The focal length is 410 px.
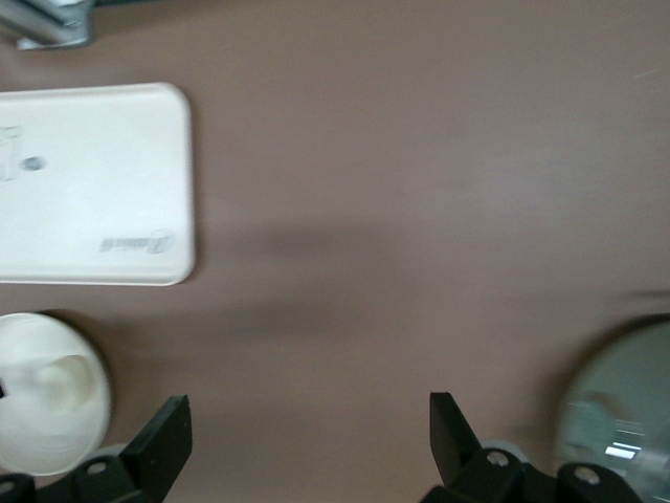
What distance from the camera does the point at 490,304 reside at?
0.413m

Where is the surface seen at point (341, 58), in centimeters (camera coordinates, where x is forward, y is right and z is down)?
(41.1, 0.4, -19.9)

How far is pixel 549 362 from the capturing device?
41.0cm

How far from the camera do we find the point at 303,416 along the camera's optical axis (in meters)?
0.455

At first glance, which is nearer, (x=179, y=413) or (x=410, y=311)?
(x=179, y=413)

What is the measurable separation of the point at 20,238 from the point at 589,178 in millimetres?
633

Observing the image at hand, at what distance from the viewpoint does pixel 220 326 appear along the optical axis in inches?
18.08

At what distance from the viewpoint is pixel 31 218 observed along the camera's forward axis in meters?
0.475

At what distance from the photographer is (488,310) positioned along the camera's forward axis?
1.357 ft

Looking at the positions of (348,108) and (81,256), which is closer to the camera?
(348,108)

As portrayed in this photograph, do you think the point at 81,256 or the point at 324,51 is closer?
the point at 324,51

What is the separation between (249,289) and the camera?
17.71 inches

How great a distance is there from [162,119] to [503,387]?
462 mm

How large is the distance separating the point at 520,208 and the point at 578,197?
0.178 ft

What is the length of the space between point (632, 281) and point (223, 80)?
1.520 ft

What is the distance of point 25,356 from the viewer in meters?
0.493

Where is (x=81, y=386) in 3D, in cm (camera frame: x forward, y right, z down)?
(48.5, -31.0, 16.1)
